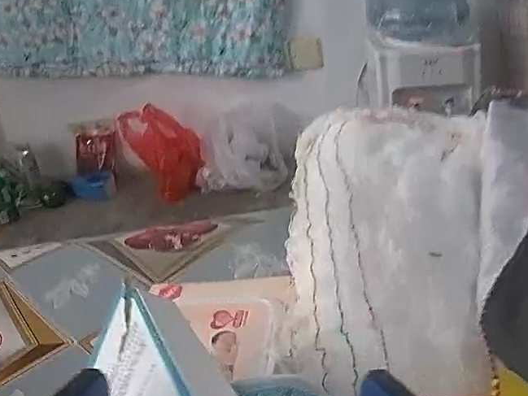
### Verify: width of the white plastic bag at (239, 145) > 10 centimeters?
yep

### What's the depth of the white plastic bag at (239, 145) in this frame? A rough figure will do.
168 centimeters

